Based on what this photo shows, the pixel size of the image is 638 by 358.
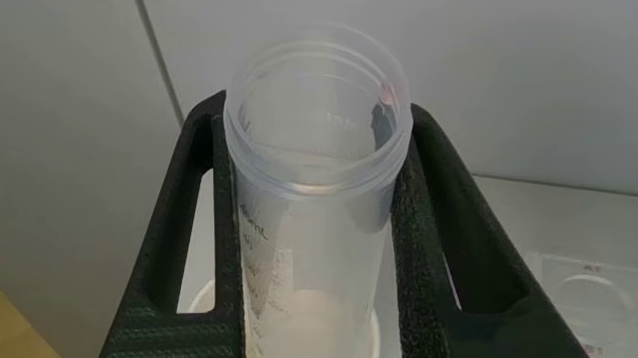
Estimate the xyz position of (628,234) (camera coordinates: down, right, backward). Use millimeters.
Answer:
(30, 172, -382)

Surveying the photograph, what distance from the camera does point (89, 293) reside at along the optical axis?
2.664 ft

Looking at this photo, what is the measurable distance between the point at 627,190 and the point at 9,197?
1.909 feet

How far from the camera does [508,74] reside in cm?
35.7

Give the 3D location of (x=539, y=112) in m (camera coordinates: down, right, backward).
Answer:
(-0.038, 0.122, -0.374)

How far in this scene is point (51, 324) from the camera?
38.56 inches

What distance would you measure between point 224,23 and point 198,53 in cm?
3.6

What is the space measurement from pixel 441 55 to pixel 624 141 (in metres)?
0.113

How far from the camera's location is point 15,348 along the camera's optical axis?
1.164 meters

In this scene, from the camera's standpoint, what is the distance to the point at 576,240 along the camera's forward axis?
0.384 m

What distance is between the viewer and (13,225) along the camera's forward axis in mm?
723

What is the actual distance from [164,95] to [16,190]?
0.972 ft

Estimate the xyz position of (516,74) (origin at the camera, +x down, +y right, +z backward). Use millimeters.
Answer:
(-57, 105, -356)

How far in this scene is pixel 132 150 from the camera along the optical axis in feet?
1.716

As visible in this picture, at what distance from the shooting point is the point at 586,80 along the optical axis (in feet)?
1.141

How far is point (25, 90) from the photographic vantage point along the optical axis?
0.504m

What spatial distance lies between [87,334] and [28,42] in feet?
1.989
